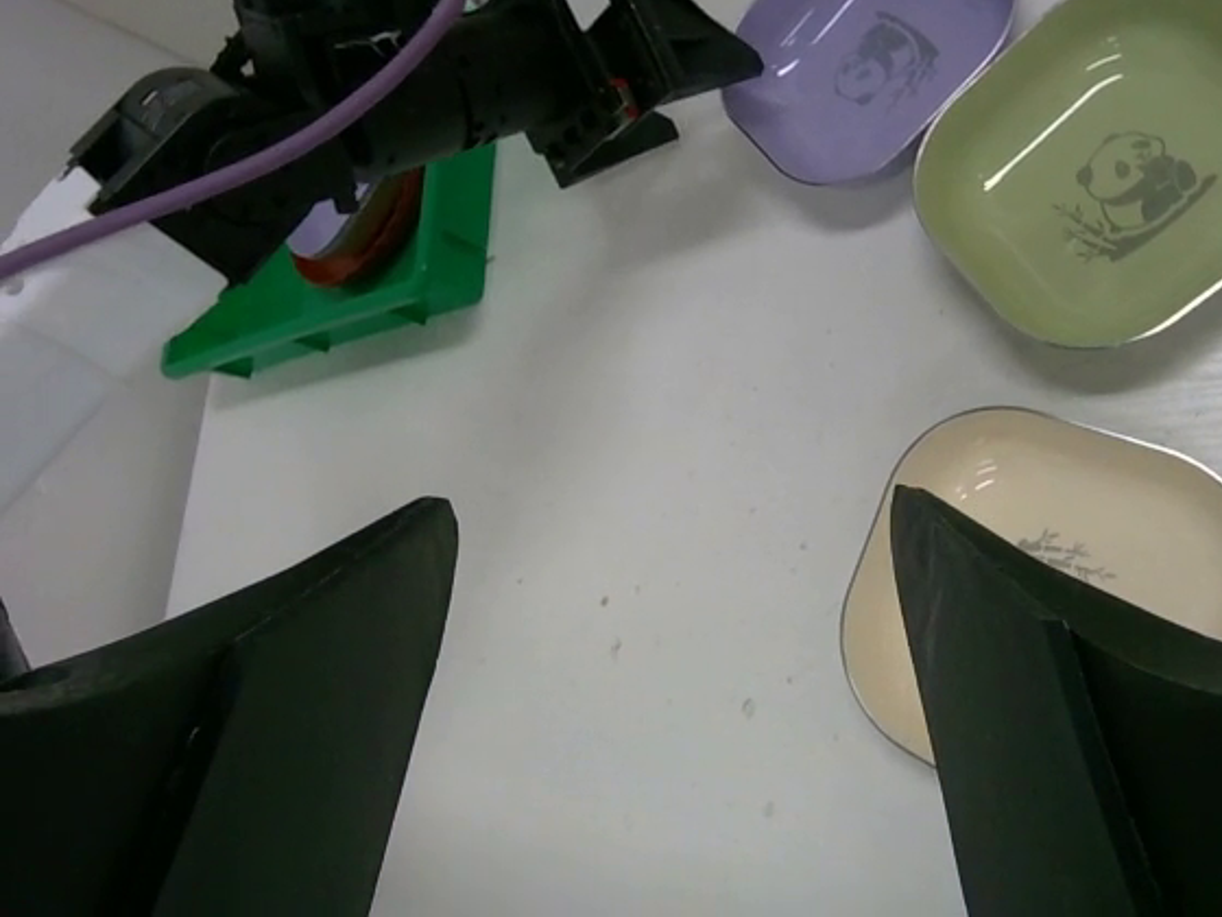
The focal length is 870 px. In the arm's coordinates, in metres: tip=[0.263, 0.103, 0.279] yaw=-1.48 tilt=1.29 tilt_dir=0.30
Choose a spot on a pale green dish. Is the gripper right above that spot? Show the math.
Pale green dish: at (1157, 136)
Going straight down, the gripper lands at: (1061, 621)
Gap right in the image ≈ 0.071 m
Gap up in the image ≈ 0.193 m
Image right, in the arm's axes = (cos(yaw), sin(yaw)) = (cos(-1.48), sin(-1.48)) = (0.091, -0.996)
Image up, in the arm's axes = (-sin(yaw), cos(yaw)) = (0.996, 0.091)
Move = gap right · image right + gap up · image up = 0.071 · (0.091, -0.996) + 0.193 · (0.996, 0.091) = (0.199, -0.053) m
New position = tip + move = (0.263, 0.103) + (0.199, -0.053) = (0.462, 0.050) m
Distance to move = √(0.199² + (-0.053)²) = 0.206 m
Lined up (within 0.02 m)? 0.206 ≥ 0.02, so no
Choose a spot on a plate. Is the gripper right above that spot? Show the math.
Plate: at (889, 9)
Going straight down, the gripper lands at: (1061, 621)
Gap right in the image ≈ -0.037 m
Gap up in the image ≈ 0.316 m
Image right, in the arm's axes = (cos(yaw), sin(yaw)) = (cos(-1.48), sin(-1.48)) = (0.091, -0.996)
Image up, in the arm's axes = (-sin(yaw), cos(yaw)) = (0.996, 0.091)
Move = gap right · image right + gap up · image up = -0.037 · (0.091, -0.996) + 0.316 · (0.996, 0.091) = (0.311, 0.066) m
New position = tip + move = (0.263, 0.103) + (0.311, 0.066) = (0.574, 0.169) m
Distance to move = √(0.311² + 0.066²) = 0.318 m
Lined up (within 0.02 m)? 0.318 ≥ 0.02, so no
